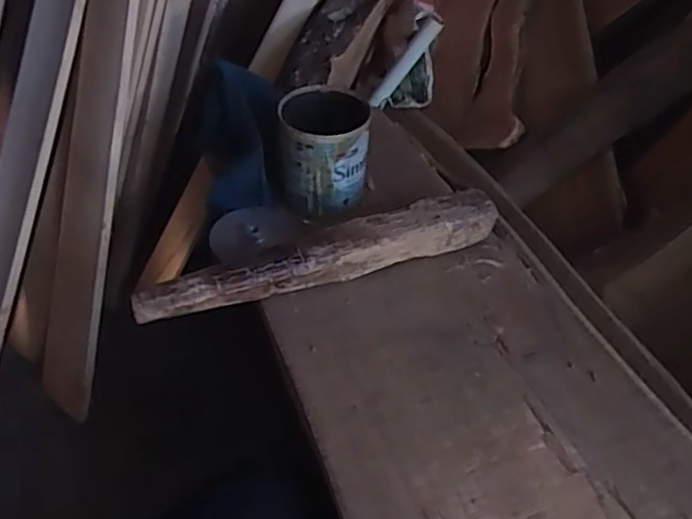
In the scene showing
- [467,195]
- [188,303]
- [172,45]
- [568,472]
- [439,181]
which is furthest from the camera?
[172,45]

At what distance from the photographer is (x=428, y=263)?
2.248 ft

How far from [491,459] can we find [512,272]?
0.217 metres

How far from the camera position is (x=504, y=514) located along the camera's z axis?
50.9 centimetres

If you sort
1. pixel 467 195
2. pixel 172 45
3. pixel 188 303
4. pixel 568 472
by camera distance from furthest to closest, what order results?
pixel 172 45, pixel 467 195, pixel 188 303, pixel 568 472

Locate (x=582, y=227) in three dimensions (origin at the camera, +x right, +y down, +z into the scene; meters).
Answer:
(0.282, -0.039, 0.772)

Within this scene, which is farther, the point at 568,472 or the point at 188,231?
the point at 188,231

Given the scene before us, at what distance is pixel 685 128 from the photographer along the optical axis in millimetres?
709

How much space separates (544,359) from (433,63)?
0.524 meters

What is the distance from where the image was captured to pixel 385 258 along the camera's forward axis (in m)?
0.664

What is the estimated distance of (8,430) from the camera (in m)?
0.860

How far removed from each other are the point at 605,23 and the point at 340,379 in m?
0.603

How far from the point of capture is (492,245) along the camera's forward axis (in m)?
0.709

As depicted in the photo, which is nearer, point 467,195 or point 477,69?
point 467,195

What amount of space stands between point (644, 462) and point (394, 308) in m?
0.250

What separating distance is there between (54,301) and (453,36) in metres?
0.697

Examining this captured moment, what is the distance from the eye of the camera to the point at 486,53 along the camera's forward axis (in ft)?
3.085

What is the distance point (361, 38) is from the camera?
89.3cm

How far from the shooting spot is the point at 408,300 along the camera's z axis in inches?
25.59

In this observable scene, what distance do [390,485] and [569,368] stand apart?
0.209 m

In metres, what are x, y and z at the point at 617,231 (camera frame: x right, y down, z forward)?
(0.305, -0.032, 0.729)

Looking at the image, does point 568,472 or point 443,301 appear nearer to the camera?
point 568,472

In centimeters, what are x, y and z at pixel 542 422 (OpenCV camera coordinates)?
(16.9, 13.9, 56.7)
